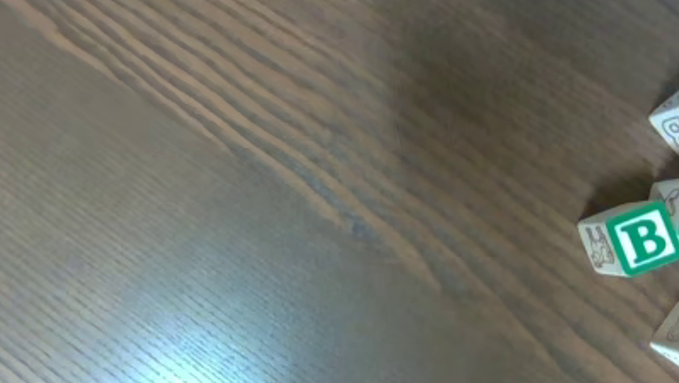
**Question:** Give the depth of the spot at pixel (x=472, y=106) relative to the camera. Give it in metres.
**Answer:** 0.316m

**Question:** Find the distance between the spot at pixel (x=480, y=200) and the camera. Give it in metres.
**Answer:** 0.311m

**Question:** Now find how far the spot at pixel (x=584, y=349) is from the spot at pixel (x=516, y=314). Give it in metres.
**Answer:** 0.041m

